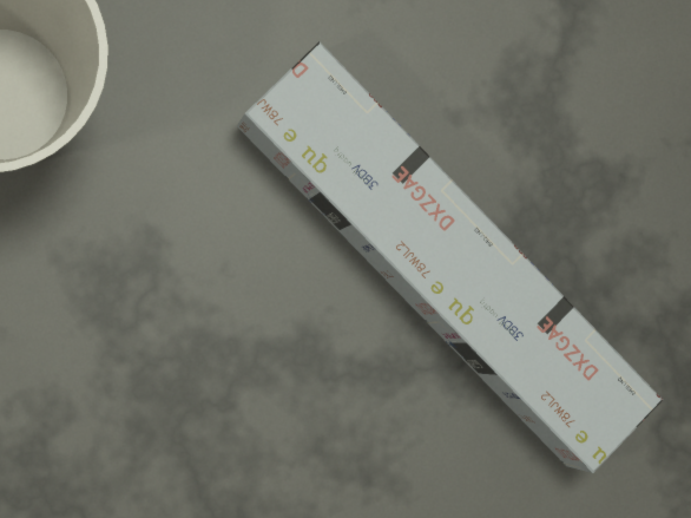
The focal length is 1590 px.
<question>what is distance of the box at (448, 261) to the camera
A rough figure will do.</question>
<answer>approx. 637 millimeters</answer>
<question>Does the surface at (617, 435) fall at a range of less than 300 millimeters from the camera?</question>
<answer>no</answer>
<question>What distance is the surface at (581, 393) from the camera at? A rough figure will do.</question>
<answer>approx. 643 millimeters</answer>
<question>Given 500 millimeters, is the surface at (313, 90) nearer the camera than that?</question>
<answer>no</answer>
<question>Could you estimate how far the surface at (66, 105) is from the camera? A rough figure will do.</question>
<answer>approx. 650 millimeters</answer>
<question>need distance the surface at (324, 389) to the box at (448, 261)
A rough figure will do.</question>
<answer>approx. 79 millimeters</answer>
